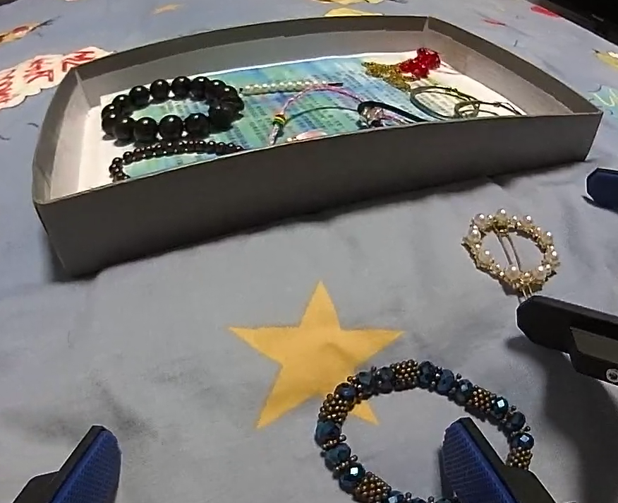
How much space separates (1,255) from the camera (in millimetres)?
155

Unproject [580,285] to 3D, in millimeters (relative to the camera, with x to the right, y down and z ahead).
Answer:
(111, 10, 152)

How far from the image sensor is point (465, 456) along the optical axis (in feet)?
0.317

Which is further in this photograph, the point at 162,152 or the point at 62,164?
the point at 162,152

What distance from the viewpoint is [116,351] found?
0.123 m

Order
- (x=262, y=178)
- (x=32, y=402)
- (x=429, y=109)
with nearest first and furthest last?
(x=32, y=402)
(x=262, y=178)
(x=429, y=109)

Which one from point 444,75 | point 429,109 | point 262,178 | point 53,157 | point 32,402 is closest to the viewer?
point 32,402

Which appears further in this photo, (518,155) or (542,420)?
(518,155)

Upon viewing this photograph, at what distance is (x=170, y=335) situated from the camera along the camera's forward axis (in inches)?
5.07

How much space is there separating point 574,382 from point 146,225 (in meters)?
0.163

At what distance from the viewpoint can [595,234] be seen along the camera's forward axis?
6.77 inches

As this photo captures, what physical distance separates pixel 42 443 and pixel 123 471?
27 mm

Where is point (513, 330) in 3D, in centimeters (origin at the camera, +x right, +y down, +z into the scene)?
(7.3, 2.6, 14.0)

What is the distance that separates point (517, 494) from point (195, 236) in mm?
135

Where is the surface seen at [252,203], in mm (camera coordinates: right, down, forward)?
(-21, -18, 161)

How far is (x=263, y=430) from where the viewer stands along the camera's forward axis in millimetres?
113

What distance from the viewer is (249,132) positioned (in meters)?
0.231

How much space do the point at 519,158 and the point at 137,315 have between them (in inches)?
7.56

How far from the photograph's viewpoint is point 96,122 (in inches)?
9.90

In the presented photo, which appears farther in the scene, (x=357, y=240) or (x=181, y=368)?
(x=357, y=240)

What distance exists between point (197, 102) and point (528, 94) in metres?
0.224

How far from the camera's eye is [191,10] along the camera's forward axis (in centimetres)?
48.6

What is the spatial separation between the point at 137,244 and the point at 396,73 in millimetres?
242
